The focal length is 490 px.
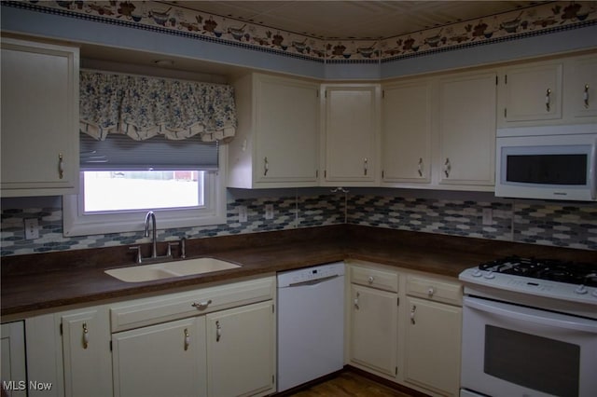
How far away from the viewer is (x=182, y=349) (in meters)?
2.50

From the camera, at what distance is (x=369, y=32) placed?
3270 mm

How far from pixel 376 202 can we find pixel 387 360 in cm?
124

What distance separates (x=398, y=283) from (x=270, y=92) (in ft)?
4.80

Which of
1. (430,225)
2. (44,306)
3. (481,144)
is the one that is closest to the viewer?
(44,306)

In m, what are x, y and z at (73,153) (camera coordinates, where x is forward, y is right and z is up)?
(2.39, -1.10, 0.22)

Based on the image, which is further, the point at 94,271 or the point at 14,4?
the point at 94,271

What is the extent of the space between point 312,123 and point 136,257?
146 cm

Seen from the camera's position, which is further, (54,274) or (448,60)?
(448,60)

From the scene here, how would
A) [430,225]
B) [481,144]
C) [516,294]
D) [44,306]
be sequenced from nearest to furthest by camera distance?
[44,306] → [516,294] → [481,144] → [430,225]

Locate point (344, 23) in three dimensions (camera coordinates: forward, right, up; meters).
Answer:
(3.08, 0.29, 1.10)

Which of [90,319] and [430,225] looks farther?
[430,225]

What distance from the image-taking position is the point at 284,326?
295cm

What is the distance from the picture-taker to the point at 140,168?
2.99m

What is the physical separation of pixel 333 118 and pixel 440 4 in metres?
1.05

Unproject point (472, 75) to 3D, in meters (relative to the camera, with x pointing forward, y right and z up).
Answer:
(2.99, 1.06, 0.75)

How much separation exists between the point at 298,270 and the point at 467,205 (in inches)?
49.4

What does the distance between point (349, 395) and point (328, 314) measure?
19.9 inches

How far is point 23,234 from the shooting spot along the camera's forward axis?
256 centimetres

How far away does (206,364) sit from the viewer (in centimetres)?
260

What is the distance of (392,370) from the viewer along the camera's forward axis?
307 centimetres

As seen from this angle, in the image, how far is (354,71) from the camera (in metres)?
3.43

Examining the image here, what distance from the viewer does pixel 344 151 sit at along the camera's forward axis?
3.47m
